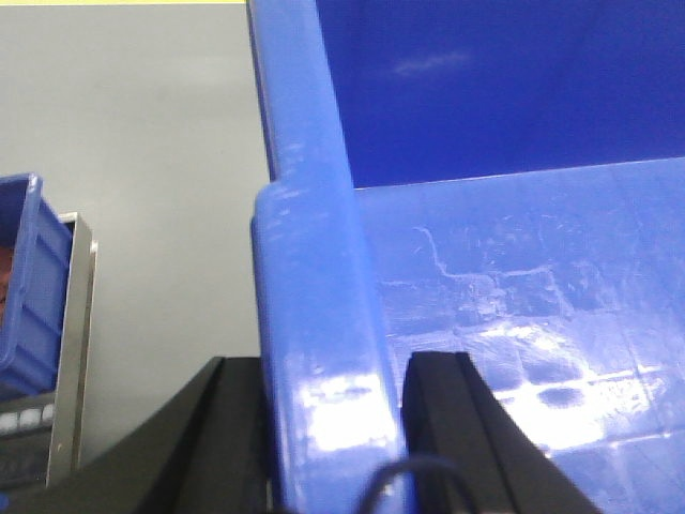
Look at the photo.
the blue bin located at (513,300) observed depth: 29.2 centimeters
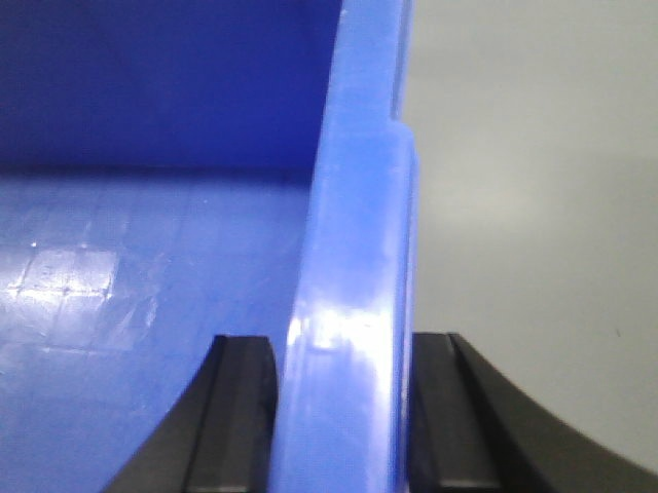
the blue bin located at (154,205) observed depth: 32.1 centimeters
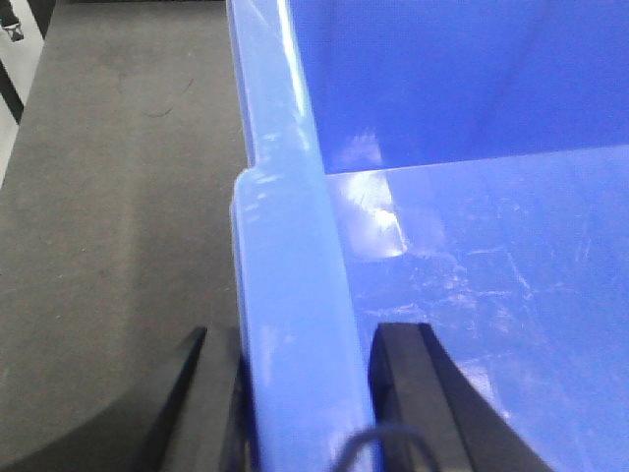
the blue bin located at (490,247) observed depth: 30.7 centimeters
